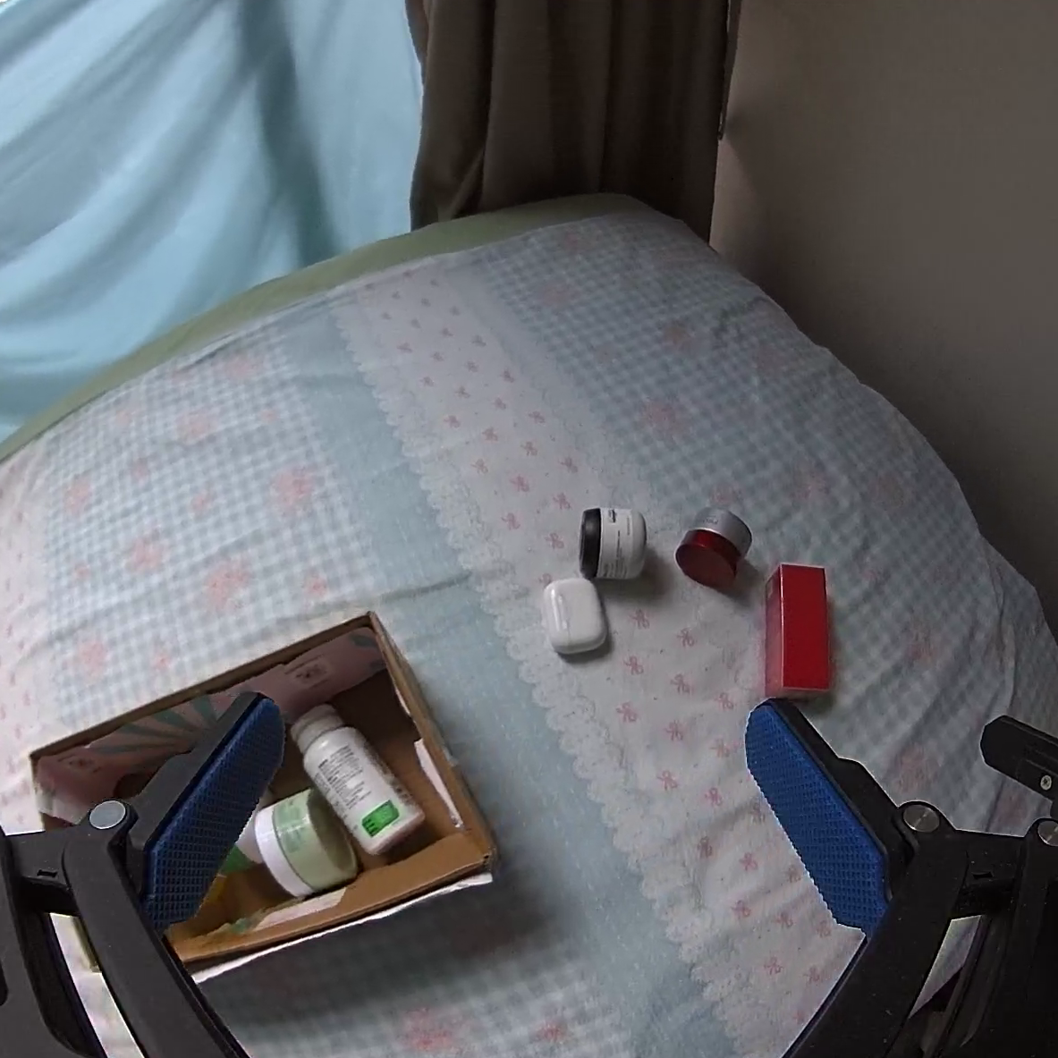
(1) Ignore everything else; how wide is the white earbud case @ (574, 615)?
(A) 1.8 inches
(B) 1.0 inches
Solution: A
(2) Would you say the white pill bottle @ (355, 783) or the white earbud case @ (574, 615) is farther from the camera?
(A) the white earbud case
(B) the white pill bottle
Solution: A
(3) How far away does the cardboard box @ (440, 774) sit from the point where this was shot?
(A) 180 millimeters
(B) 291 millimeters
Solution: B
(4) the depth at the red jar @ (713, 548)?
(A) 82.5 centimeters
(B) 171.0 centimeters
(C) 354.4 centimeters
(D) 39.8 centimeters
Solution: D
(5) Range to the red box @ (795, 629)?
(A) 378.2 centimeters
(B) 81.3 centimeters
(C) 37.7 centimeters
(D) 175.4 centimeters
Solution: C
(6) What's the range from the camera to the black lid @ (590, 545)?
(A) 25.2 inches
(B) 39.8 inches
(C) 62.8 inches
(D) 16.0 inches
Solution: D
